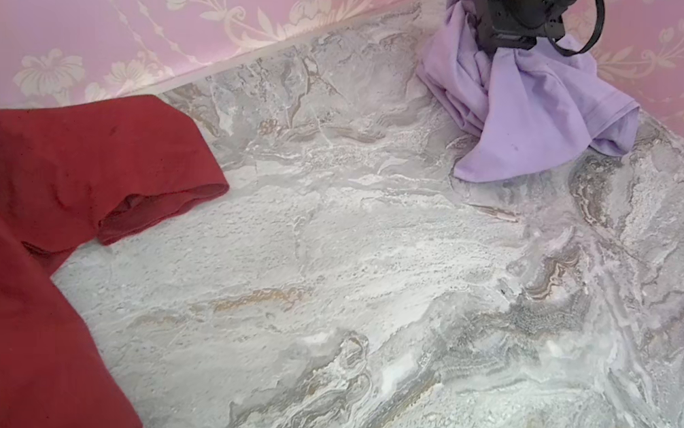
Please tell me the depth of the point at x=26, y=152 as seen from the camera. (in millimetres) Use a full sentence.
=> Seen from the camera, the point at x=26, y=152 lies at a depth of 398mm.
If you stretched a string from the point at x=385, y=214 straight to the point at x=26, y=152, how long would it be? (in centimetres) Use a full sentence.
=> From the point at x=385, y=214 to the point at x=26, y=152 it is 27.2cm.
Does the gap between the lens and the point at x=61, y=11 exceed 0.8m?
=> no
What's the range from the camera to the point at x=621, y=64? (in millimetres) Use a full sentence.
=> The camera is separated from the point at x=621, y=64 by 627mm.
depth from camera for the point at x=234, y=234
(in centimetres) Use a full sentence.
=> The point at x=234, y=234 appears at a camera distance of 40.3cm.
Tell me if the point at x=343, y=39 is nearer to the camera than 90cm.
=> yes
